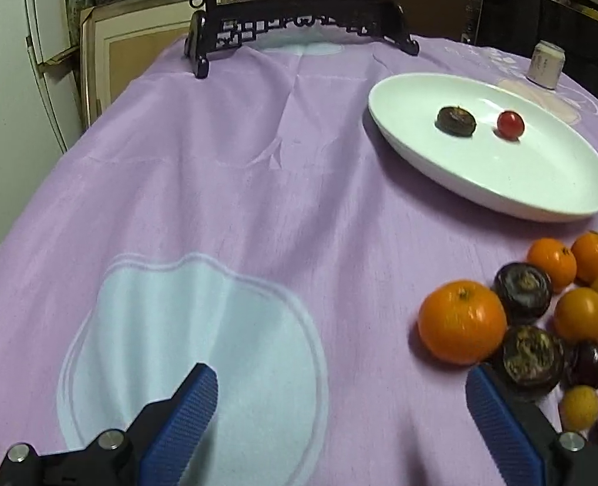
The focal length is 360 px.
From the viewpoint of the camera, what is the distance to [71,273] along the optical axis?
206 millimetres

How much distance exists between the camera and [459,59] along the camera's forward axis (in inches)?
22.14

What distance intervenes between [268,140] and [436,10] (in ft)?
3.79

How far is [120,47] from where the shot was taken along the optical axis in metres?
1.10

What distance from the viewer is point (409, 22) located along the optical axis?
1.08 meters

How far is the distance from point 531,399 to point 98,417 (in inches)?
8.41

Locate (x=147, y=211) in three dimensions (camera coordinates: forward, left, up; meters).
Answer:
(0.245, 0.110, 0.024)

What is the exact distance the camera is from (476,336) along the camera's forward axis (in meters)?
0.15

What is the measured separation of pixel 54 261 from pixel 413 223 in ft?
0.84

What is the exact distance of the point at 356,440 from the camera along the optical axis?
0.14m

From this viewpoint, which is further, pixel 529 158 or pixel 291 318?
pixel 529 158

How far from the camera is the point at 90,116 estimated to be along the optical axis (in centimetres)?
124.0

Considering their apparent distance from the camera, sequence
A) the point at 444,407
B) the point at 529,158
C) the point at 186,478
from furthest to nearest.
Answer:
the point at 529,158 > the point at 444,407 > the point at 186,478

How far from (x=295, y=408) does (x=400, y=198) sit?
0.562ft

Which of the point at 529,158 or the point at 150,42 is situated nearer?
the point at 529,158

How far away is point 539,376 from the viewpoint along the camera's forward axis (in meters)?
0.14

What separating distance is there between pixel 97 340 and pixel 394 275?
170mm

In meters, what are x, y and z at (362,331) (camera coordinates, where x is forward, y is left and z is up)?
(0.178, -0.032, -0.045)

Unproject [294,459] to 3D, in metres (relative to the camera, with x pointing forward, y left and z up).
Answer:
(0.132, 0.004, -0.090)

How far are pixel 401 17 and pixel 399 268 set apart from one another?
55.9cm

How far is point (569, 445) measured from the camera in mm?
54

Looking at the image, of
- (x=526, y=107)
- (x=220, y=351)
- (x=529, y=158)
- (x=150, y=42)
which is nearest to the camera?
(x=220, y=351)
